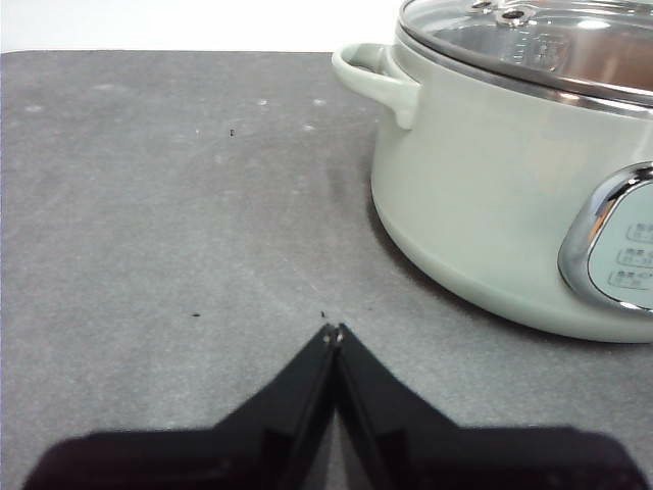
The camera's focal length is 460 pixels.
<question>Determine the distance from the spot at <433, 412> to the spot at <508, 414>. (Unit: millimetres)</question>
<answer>About 167 mm, straight-line.</answer>
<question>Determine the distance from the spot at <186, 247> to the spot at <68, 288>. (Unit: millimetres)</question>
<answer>About 73 mm, straight-line.</answer>
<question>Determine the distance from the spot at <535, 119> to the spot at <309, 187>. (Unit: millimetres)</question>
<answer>About 221 mm, straight-line.</answer>
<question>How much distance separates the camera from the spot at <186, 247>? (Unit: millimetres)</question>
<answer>Maybe 318 mm.</answer>
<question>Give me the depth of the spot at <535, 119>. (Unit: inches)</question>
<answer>About 7.5 in.</answer>
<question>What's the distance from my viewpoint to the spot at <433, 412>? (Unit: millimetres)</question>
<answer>Looks like 82 mm.</answer>
